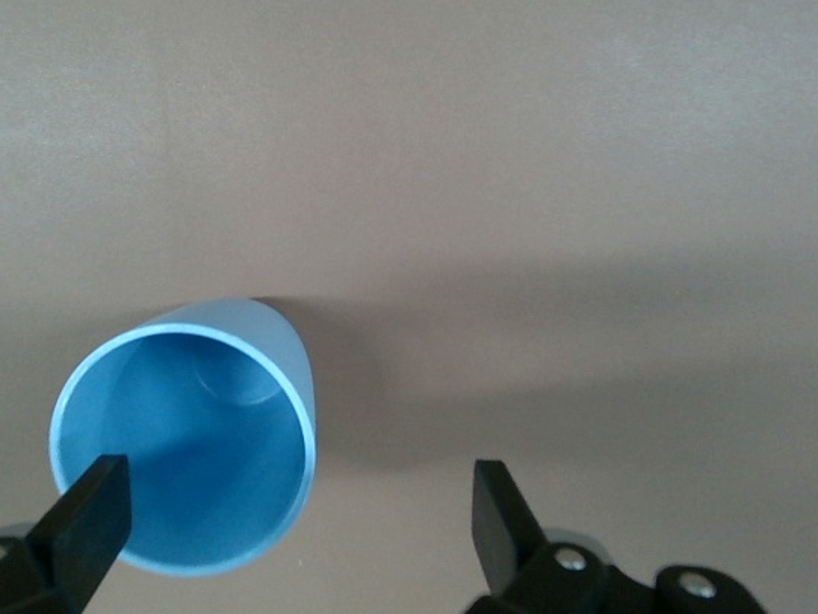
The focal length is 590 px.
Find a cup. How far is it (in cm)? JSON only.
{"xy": [201, 393], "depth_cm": 27.1}
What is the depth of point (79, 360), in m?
0.28
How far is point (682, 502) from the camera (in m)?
0.28
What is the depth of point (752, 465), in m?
0.28
